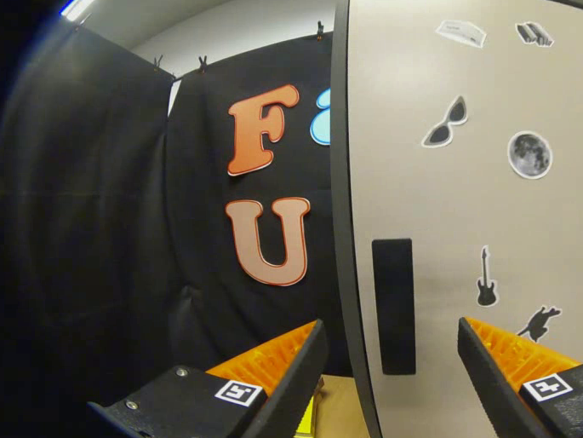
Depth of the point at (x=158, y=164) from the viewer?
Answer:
Approximately 0.96 metres
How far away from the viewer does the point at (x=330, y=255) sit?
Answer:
Approximately 0.74 metres
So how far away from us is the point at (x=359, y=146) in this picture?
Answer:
Approximately 0.24 metres
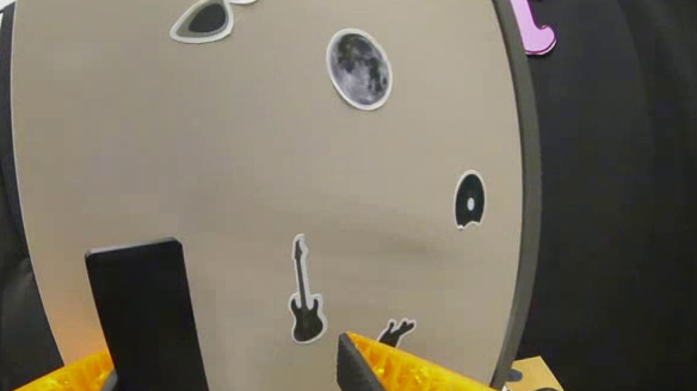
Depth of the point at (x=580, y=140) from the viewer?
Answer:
Approximately 0.82 metres
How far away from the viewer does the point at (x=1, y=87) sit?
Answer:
Approximately 0.76 metres
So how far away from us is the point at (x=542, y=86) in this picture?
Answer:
Approximately 0.82 metres
